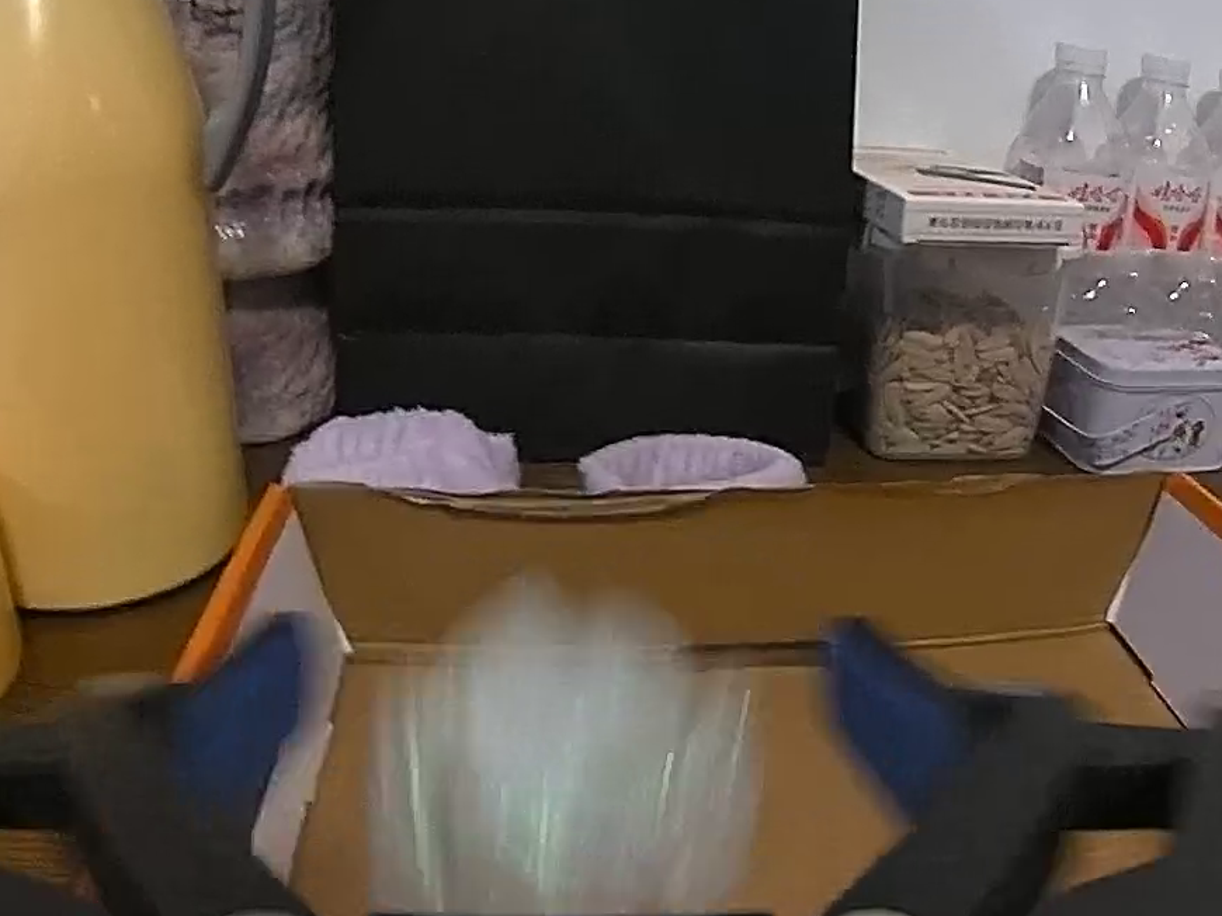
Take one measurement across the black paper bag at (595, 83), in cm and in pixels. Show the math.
Actual size ≈ 24.5 cm
Edges: (335, 78), (853, 88)
Apparent size = √((853 − 335)² + (88 − 78)²) = 518 px
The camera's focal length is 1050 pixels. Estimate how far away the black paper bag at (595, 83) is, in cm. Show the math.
Distance from the camera = focal length × actual size ÷ apparent size = 1050 × 24.5 ÷ 518 = 49.7 cm
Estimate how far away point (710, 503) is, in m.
0.339
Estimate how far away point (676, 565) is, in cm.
34.8
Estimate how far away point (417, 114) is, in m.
0.482
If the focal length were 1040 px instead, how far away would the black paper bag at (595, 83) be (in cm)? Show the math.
Distance from the camera = focal length × actual size ÷ apparent size = 1040 × 24.5 ÷ 518 = 49.2 cm
